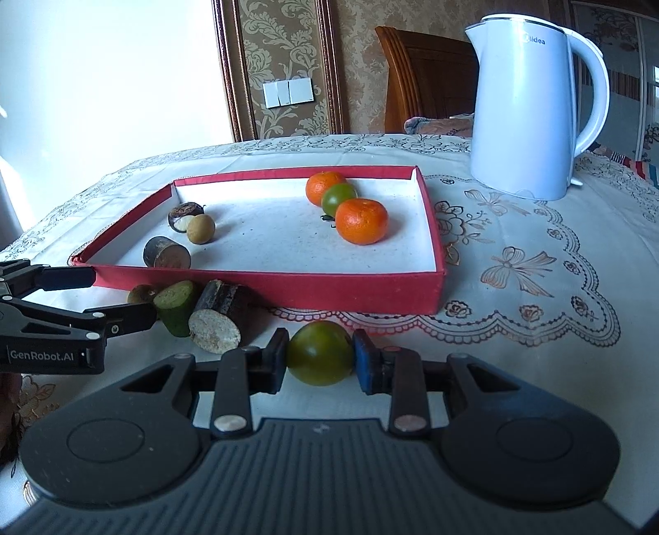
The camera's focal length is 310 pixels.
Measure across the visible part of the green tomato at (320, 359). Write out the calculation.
Actual size ≈ 2.9 cm
Edges: (320, 320), (320, 386)
Apparent size = 386 - 320 = 66 px
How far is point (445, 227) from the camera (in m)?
0.267
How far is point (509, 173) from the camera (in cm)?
31.4
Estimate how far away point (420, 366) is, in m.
0.081
